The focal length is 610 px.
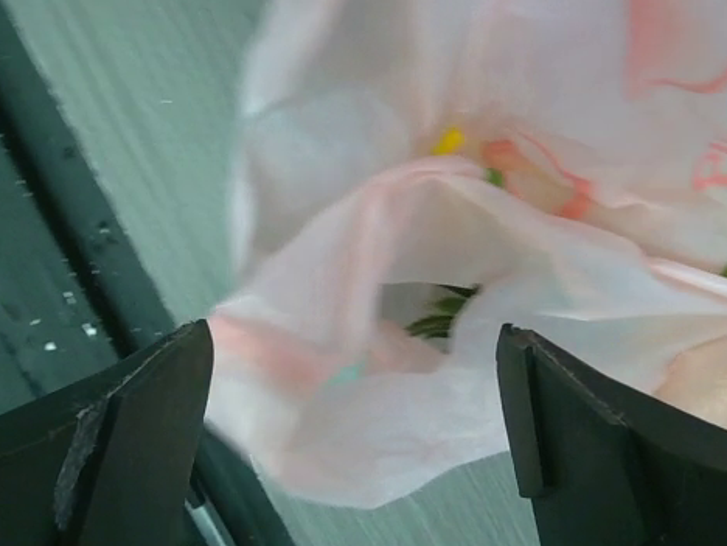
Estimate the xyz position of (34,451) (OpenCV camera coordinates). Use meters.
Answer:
(-0.039, 0.021, 0.072)

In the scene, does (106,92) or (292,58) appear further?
(106,92)

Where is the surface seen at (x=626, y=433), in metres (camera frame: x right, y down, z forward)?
(0.036, 0.022, 0.082)

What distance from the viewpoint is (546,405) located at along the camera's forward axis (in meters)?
0.118

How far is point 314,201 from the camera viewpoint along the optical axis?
0.721ft

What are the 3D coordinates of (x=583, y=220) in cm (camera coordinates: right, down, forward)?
(8.6, -2.1, 23.6)

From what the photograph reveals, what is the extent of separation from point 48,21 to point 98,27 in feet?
0.096

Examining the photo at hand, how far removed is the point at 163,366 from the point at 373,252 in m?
0.102

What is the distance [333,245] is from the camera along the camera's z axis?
203mm

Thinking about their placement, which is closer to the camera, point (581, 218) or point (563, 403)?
point (563, 403)

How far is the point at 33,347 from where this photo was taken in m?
0.378

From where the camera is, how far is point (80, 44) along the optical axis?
1.135 feet

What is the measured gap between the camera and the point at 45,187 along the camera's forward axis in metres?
0.373

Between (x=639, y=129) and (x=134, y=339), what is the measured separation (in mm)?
308

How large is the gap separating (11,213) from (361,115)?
0.840ft

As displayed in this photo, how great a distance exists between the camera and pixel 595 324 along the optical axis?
0.779 ft

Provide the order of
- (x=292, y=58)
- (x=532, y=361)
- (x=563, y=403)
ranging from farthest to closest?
(x=292, y=58) > (x=532, y=361) > (x=563, y=403)

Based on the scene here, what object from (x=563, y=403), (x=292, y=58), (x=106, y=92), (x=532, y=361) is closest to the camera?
(x=563, y=403)

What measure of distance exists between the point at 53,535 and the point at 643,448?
75 millimetres

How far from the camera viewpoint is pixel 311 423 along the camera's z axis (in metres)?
0.196

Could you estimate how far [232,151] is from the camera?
0.353 metres

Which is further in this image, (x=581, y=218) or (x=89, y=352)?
(x=89, y=352)

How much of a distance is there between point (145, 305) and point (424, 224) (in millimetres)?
225
